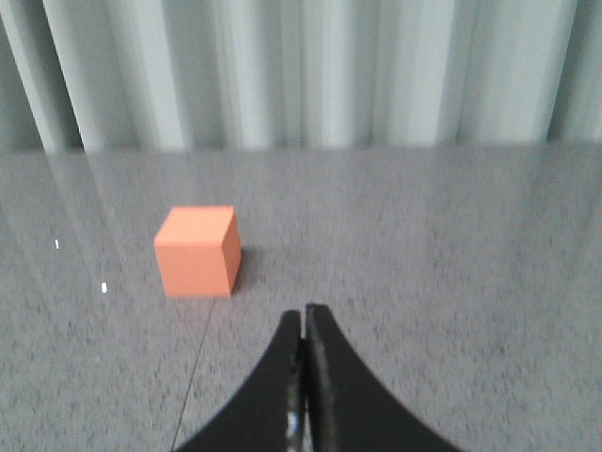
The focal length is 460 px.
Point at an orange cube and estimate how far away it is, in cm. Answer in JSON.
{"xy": [198, 240], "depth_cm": 40.4}
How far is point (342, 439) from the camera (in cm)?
6.3
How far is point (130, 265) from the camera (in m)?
0.477
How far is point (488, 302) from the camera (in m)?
0.412
